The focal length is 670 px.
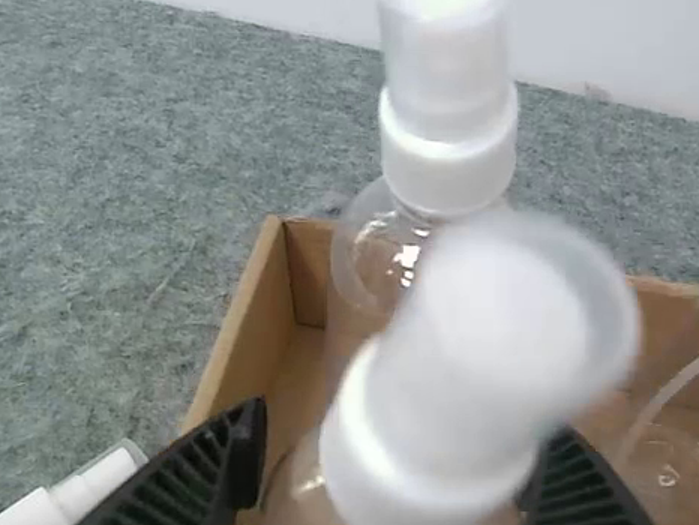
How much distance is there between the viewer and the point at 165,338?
22.7 centimetres

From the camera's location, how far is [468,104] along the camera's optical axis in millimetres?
101

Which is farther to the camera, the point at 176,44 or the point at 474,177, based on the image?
the point at 176,44

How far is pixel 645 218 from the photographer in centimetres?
28.3

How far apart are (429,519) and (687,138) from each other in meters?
0.291

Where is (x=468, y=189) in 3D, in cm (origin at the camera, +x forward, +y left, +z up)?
(11.4, -2.0, 1.2)

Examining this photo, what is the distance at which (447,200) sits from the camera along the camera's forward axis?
11.6cm

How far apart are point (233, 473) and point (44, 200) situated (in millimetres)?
194

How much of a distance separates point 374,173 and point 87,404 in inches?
5.71

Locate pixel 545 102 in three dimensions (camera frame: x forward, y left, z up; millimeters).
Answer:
(326, -93, 76)

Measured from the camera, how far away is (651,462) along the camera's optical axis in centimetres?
20.5

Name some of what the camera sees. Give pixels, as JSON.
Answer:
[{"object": "clear plastic spray bottle", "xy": [476, 359]}]

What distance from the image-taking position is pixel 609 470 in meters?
0.101

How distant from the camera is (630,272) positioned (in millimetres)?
262

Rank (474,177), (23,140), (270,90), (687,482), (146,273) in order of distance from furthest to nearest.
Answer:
(270,90), (23,140), (146,273), (687,482), (474,177)

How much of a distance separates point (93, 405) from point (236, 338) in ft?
0.226

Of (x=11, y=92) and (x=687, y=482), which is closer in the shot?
(x=687, y=482)

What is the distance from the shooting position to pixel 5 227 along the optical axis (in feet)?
0.829
